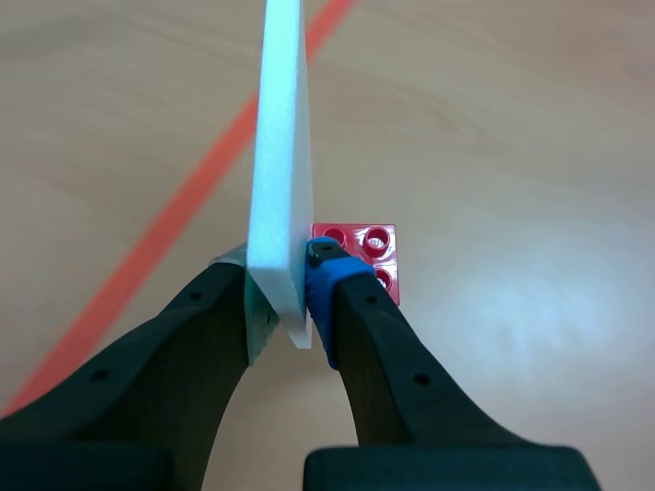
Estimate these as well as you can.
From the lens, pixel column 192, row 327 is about 0.08 m away.
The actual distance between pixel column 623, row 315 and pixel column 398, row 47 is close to 0.24 m.
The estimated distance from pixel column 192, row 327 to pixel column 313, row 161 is 0.19 m.
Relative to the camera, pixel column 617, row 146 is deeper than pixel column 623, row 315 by 0.05 m.
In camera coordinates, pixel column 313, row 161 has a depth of 0.26 m.
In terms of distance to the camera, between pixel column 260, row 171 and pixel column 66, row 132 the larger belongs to pixel column 66, row 132.
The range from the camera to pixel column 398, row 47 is 0.30 m.
